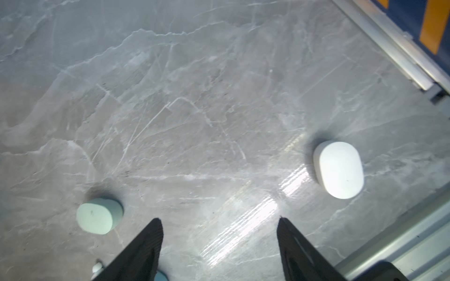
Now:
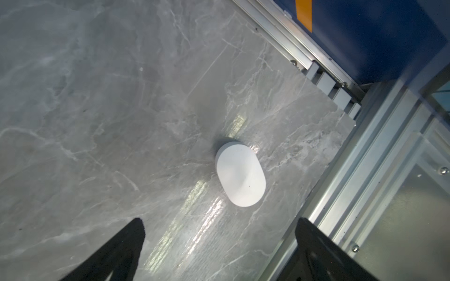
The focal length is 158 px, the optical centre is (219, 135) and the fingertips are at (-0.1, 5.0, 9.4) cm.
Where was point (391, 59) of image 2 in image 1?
out of view
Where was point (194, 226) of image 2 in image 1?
[280, 203]
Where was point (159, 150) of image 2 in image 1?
[268, 133]
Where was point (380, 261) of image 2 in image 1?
out of view
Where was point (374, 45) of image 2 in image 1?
out of view
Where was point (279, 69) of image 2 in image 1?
[395, 86]
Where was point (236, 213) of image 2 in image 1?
[320, 205]
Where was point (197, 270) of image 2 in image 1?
[273, 241]
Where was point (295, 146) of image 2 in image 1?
[397, 161]
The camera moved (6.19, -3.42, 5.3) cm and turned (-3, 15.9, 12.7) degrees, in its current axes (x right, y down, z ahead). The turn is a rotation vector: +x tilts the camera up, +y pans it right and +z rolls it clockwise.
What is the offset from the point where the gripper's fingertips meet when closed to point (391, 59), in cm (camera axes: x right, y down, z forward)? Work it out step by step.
Same point in image 1: out of view, so can't triangulate
Estimated depth ≈ 17.2 cm
Right of the camera ≈ 18.8 cm
Down from the camera ≈ -7.8 cm
Offset = (right, down, depth) − fingertips = (18.8, -7.8, 17.2) − (-0.1, 5.0, 9.4) = (18.9, -12.8, 7.8) cm
Would closing now pinch that exact spot? no
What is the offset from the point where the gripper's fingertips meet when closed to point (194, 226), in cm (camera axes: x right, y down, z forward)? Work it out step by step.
Same point in image 1: (280, 203)
Lens distortion: small
Corrected for the turn = (280, 203) rotated by (3, -15.9, -12.7) degrees = (244, 180)
Disparity in x = 244 − 194 = 50 px
Pixels from centre = 244 − 219 = 25 px
Depth = (focal length × move right − pixels from centre × move ahead) ÷ disparity = (158 × 6.19 − 25 × 5.3) ÷ 50 = (978.02 − 132.5) ÷ 50 = 845.52 ÷ 50 = 16.9 cm
Right of the camera ≈ -2.7 cm
Down from the camera ≈ 9.1 cm
Offset = (right, down, depth) − fingertips = (-2.7, 9.1, 16.9) − (-0.1, 5.0, 9.4) = (-2.6, 4.1, 7.5) cm
Would closing now pinch that exact spot? no
